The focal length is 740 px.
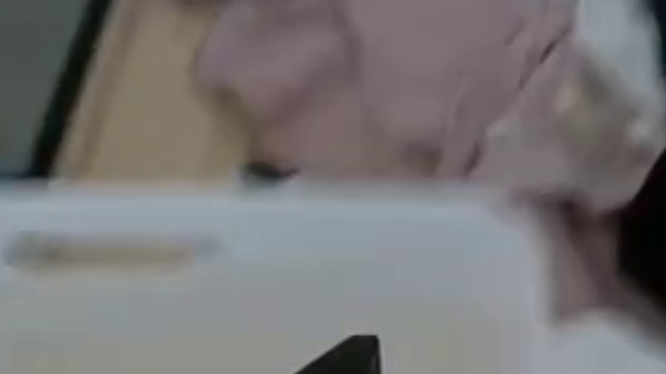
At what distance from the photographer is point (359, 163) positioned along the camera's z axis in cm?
49.2

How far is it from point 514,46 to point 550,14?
0.035 meters

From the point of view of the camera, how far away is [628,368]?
0.345 metres

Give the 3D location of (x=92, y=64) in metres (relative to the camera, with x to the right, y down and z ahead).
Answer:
(-0.171, -0.087, 0.581)

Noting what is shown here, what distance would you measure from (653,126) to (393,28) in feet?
0.605

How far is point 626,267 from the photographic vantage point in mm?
388

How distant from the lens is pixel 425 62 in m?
0.482

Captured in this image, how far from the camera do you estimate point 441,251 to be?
257 millimetres

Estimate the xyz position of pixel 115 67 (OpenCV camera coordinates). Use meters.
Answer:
(-0.154, -0.086, 0.577)

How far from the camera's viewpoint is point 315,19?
0.547 metres

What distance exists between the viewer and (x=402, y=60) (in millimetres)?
493

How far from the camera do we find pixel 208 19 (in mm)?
585

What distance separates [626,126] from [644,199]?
0.235ft

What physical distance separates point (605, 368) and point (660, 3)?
229mm

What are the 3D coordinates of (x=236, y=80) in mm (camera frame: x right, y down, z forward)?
(-63, -71, 529)

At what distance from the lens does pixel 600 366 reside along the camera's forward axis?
1.151 feet

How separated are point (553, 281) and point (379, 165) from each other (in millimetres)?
140
